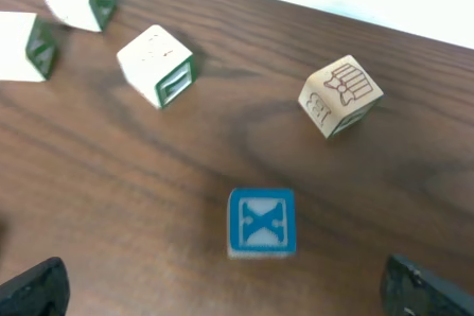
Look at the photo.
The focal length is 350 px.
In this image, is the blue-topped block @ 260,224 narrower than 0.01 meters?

no

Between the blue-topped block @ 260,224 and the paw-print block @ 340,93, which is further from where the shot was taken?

paw-print block

